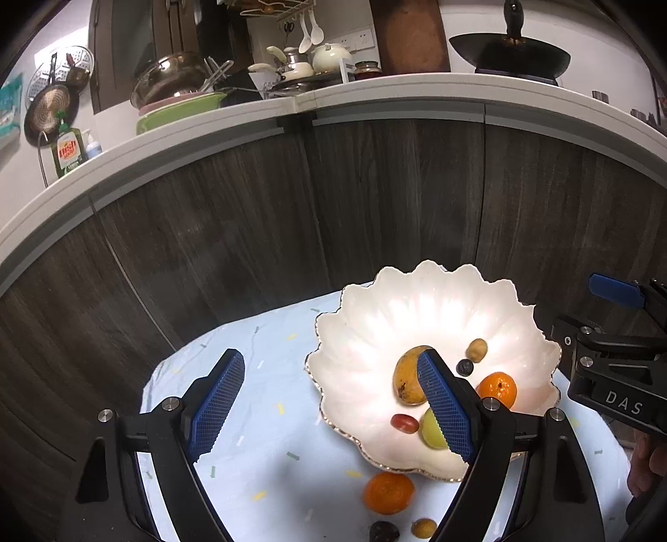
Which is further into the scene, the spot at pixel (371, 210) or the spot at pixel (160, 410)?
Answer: the spot at pixel (371, 210)
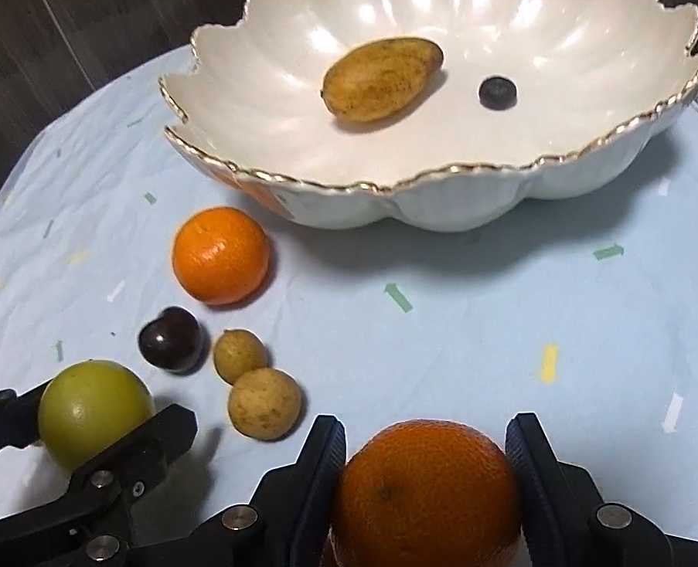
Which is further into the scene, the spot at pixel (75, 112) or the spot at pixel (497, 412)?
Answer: the spot at pixel (75, 112)
